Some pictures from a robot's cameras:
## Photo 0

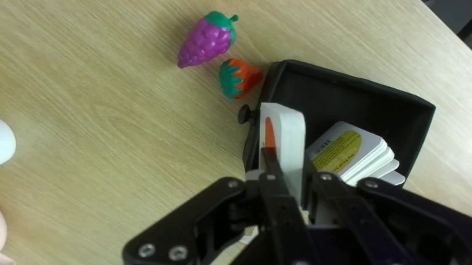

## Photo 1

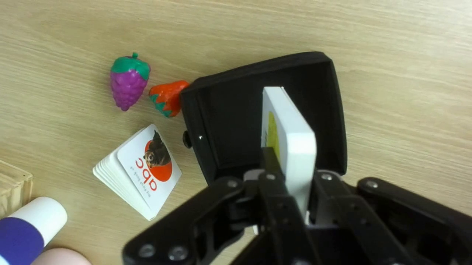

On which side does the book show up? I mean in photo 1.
left
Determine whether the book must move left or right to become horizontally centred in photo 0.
left
